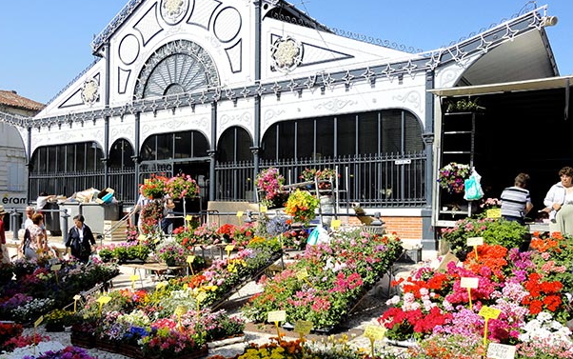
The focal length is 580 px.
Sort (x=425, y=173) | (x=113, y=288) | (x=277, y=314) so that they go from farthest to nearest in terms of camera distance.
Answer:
(x=425, y=173) → (x=113, y=288) → (x=277, y=314)

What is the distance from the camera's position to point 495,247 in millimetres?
8514

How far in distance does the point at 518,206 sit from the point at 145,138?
14.3 meters

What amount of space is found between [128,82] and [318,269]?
15546 millimetres

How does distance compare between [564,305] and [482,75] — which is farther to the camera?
[482,75]

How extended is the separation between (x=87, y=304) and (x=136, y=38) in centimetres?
1507

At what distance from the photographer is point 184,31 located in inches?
801

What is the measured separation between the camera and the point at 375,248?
9.31 metres

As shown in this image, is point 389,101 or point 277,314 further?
point 389,101

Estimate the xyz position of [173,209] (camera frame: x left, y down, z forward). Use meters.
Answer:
(3.31, 0.87, 16.85)

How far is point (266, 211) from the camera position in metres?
14.4

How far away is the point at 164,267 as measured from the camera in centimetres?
1091

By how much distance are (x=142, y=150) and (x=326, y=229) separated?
38.0ft

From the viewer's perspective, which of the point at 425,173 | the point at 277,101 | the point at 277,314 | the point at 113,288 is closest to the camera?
the point at 277,314

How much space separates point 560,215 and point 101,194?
1586cm

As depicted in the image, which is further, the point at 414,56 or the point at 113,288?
the point at 414,56

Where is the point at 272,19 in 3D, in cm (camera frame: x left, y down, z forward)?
(43, -502, 1803)

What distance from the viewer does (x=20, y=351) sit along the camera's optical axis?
21.7 ft

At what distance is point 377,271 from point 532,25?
815 centimetres

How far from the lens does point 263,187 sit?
15410mm

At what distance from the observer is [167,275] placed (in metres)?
11.2

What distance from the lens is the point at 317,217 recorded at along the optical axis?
47.4ft

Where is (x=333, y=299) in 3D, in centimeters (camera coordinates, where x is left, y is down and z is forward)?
(-64, 164, 805)
